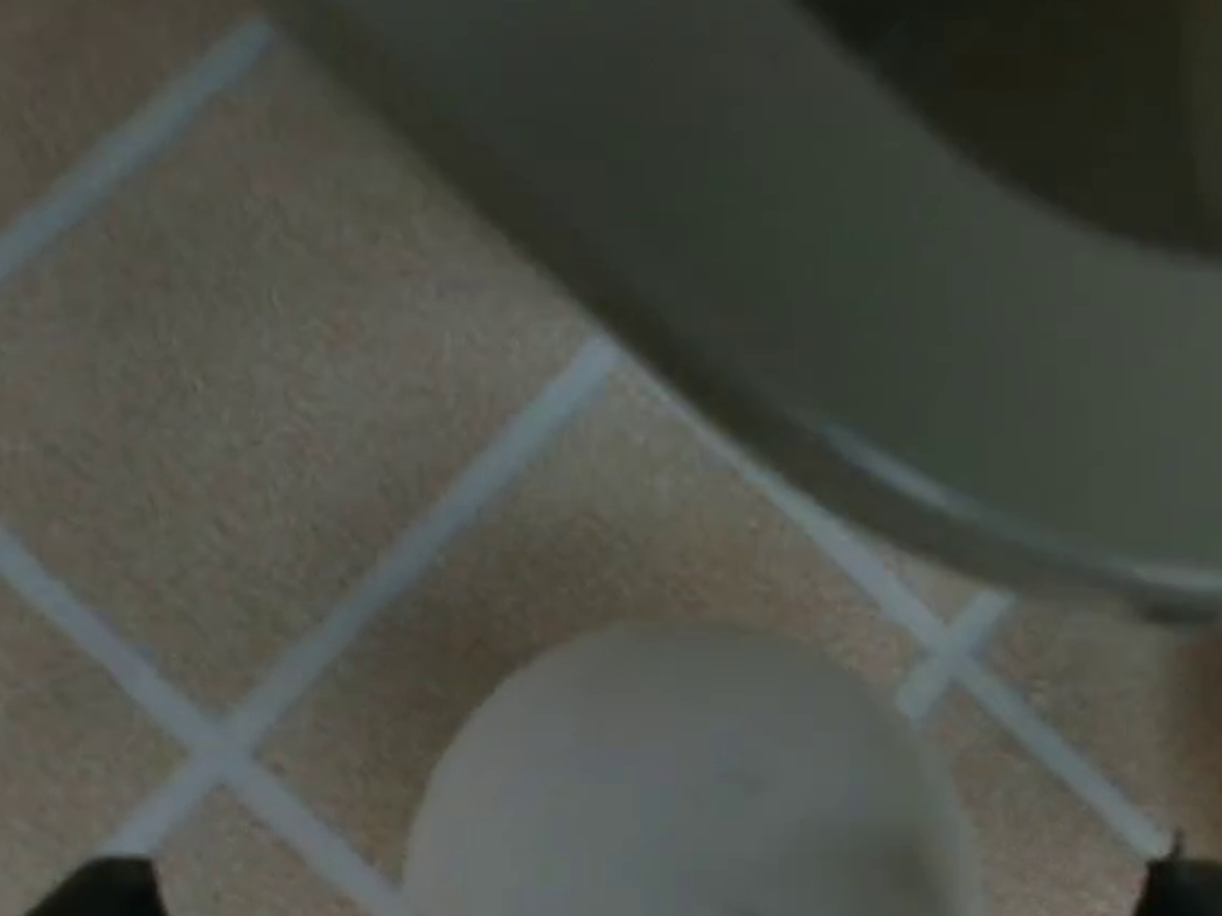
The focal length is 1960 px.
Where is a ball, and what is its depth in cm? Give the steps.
Position in the image: (686, 871)
Opposite edges: (413, 913), (977, 913)
Span in pixels = 977 - 413 = 564 px
True span ≈ 3.8 cm
Distance from the camera = focal length × true span / span in pixels = 1960 × 3.8 / 564 = 13.2 cm
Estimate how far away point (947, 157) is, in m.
0.080
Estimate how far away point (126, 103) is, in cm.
16.4
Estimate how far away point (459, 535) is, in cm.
16.3
